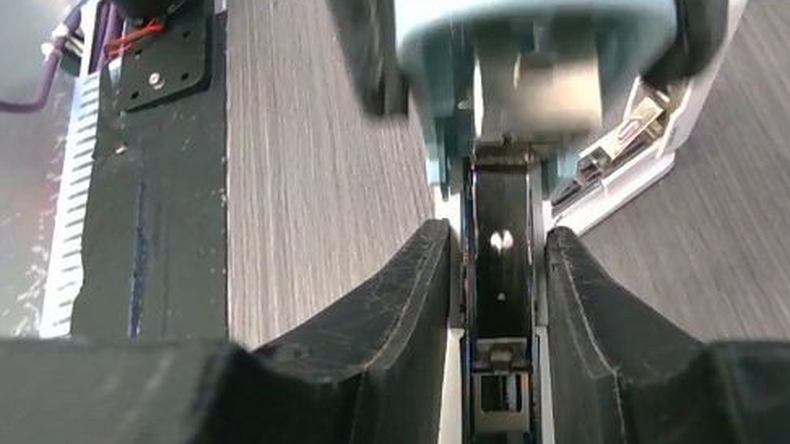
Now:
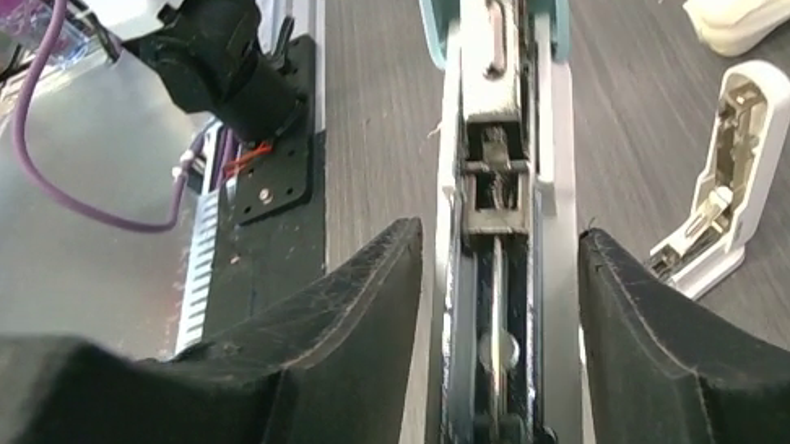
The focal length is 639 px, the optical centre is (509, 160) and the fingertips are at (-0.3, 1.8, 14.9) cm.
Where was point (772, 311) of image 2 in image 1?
[697, 218]
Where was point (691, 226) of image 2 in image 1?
[624, 130]
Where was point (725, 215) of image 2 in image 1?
[659, 120]
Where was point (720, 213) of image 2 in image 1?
[654, 119]
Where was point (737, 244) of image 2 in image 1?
[668, 150]
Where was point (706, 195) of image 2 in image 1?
[641, 100]
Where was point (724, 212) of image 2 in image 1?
[658, 117]
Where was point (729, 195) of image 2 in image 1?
[664, 101]
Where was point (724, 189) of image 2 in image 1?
[659, 94]
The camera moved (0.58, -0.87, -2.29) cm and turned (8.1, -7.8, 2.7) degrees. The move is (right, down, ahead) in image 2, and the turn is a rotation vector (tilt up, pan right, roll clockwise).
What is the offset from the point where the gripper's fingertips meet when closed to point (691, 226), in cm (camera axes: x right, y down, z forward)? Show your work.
In image 1: (624, 130)
Lens distortion: small
Without the rotation = (624, 130) rotated by (-8.1, 7.8, -2.7) degrees = (718, 213)
Disparity in x = 718 - 691 = 27 px
Pixels from centre = 718 - 509 = 209 px
Depth = (focal length · move right - pixels from centre · move ahead) / disparity = (639 · 0.58 - 209 · (-2.29)) / 27 = (370.62 - (-478.61)) / 27 = 849.23 / 27 = 31.5 cm
Right of the camera = (x - centre x) · depth / focal length = (691 - 509) · 31.5 / 639 = 9.0 cm
Down from the camera = (y - centre y) · depth / focal length = (226 - 160) · 31.5 / 639 = 3.3 cm
Offset = (right, down, depth) - fingertips = (9.0, 3.3, 31.5) - (-0.3, 1.8, 14.9) = (9.3, 1.5, 16.6) cm
Would closing now pinch that exact spot? no
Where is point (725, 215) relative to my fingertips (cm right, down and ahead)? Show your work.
In image 1: (659, 120)
Lens distortion: small
Without the rotation = (659, 120) rotated by (-8.1, 7.8, -2.7) degrees = (755, 201)
Disparity in x = 755 - 725 = 30 px
Pixels from centre = 755 - 509 = 246 px
Depth = (focal length · move right - pixels from centre · move ahead) / disparity = (639 · 0.58 - 246 · (-2.29)) / 30 = (370.62 - (-563.34)) / 30 = 933.96 / 30 = 31.1 cm
Right of the camera = (x - centre x) · depth / focal length = (725 - 509) · 31.1 / 639 = 10.5 cm
Down from the camera = (y - centre y) · depth / focal length = (215 - 160) · 31.1 / 639 = 2.7 cm
Offset = (right, down, depth) - fingertips = (10.5, 2.7, 31.1) - (-0.3, 1.8, 14.9) = (10.8, 0.9, 16.2) cm
Would closing now pinch that exact spot? no
